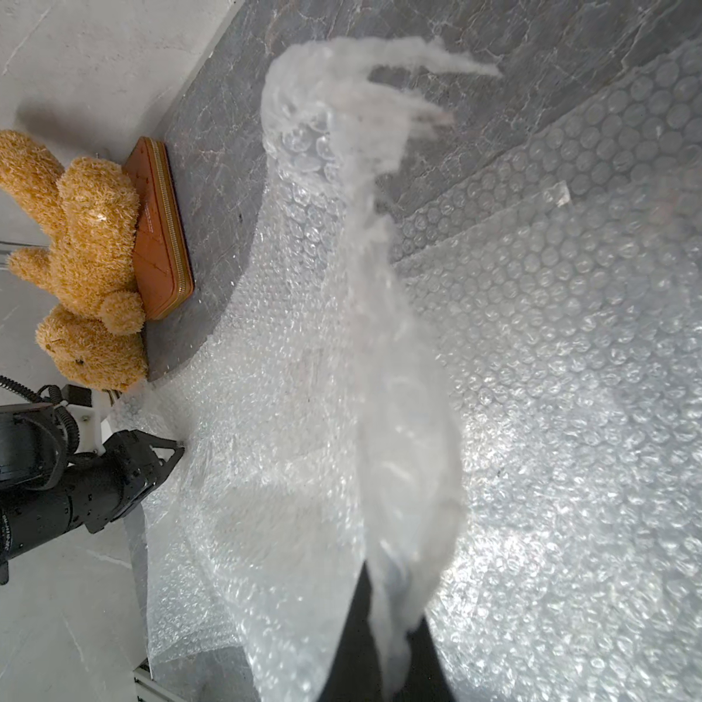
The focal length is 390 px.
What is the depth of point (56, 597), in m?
0.64
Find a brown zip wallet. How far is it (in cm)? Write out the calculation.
Location: (163, 271)
Edge pixels: (136, 144), (171, 311)
Span in the image = √((171 − 136)² + (311 − 144)²) = 171 px
Actual span ≈ 19.6 cm
Depth = focal length × actual span / span in the image = 390 × 19.6 / 171 = 44.7 cm
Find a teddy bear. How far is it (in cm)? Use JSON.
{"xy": [81, 203], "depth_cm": 40.5}
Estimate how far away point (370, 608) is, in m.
0.07
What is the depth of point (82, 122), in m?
0.50
